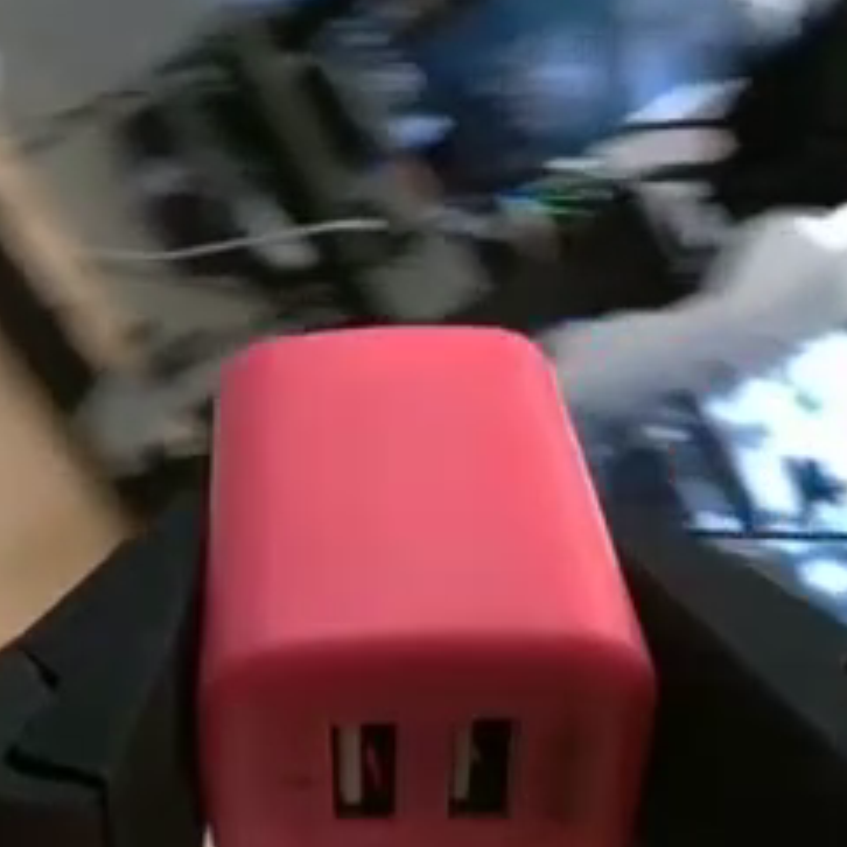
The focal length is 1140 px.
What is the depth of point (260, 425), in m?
0.096
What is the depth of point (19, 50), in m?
3.177
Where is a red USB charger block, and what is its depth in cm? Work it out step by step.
Pixel: (428, 684)
Edge pixels: (204, 619), (635, 619)
Size in pixels = 635 − 204 = 431 px
Actual size ≈ 3.0 cm
Distance from the camera = focal length × actual size ÷ size in pixels = 1140 × 3.0 ÷ 431 = 7.9 cm
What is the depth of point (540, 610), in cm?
7.6
